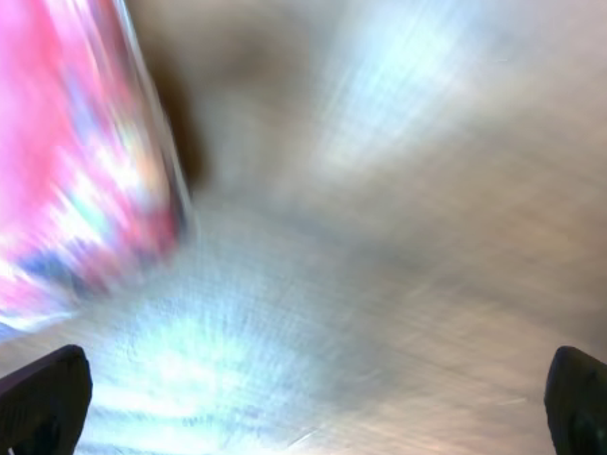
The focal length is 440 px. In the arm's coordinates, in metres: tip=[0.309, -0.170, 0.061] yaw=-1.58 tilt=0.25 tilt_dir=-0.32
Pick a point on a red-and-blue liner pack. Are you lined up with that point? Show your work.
Red-and-blue liner pack: at (31, 197)
Spot straight below the gripper: (293, 266)
Gap right in the picture ~ -0.060 m
Gap up in the picture ~ 0.036 m
Picture right, in the arm's axes = (cos(yaw), sin(yaw)) = (cos(-1.58), sin(-1.58)) = (-0.009, -1.000)
Picture up, in the arm's axes = (-sin(yaw), cos(yaw)) = (1.000, -0.009)
Move = gap right * picture right + gap up * picture up = -0.060 * (-0.009, -1.000) + 0.036 * (1.000, -0.009) = (0.037, 0.060) m
New position = tip + move = (0.309, -0.170) + (0.037, 0.060) = (0.346, -0.110) m
Distance to move = sqrt(0.037**2 + 0.060**2) = 0.070 m
Lined up (within 0.02 m)? 0.070 >= 0.02, so no
